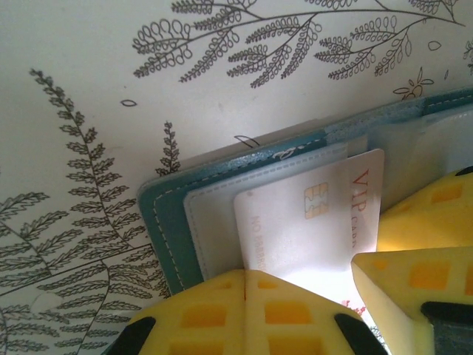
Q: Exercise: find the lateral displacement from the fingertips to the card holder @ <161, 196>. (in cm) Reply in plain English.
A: I'd say 2.2 centimetres left.
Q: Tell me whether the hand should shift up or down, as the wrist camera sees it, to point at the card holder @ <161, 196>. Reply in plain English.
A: Up, in the image.
